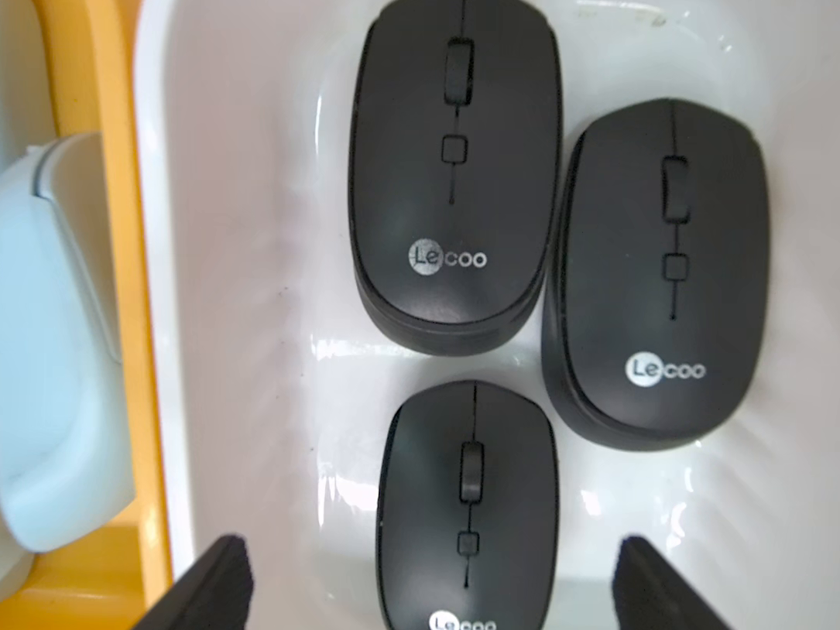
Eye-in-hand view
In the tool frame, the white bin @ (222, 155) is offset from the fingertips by 0.051 metres left, 0.057 metres up and 0.060 metres forward.
